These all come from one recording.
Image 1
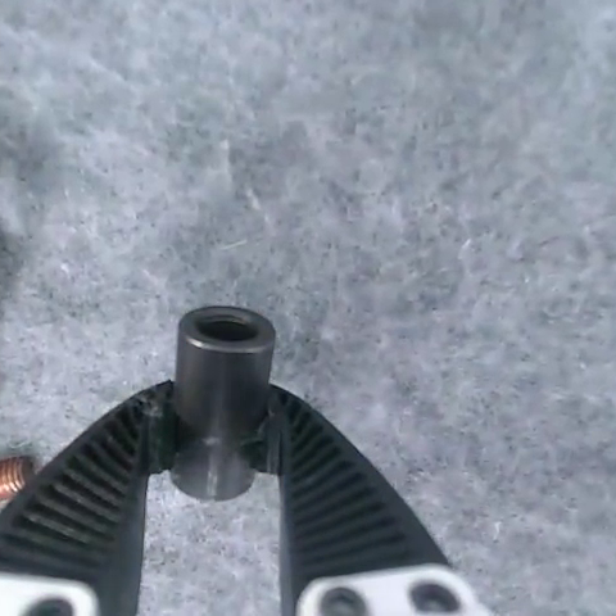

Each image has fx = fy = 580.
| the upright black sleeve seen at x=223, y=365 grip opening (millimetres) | 19 |
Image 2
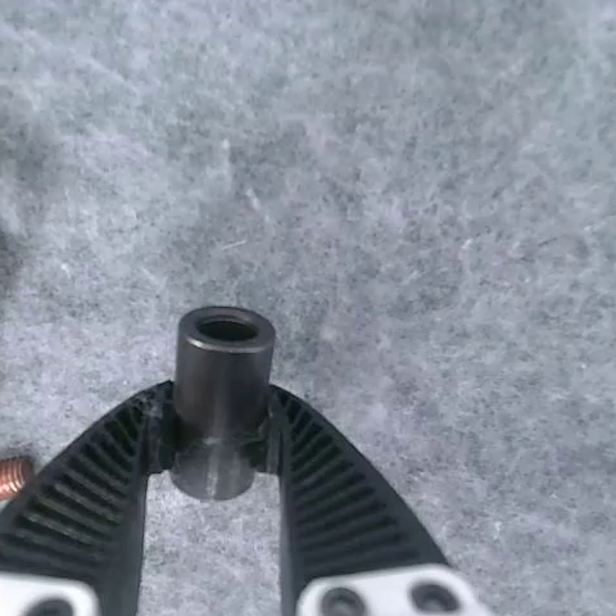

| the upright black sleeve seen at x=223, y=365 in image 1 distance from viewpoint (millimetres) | 105 |
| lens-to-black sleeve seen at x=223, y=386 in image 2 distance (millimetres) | 106 |
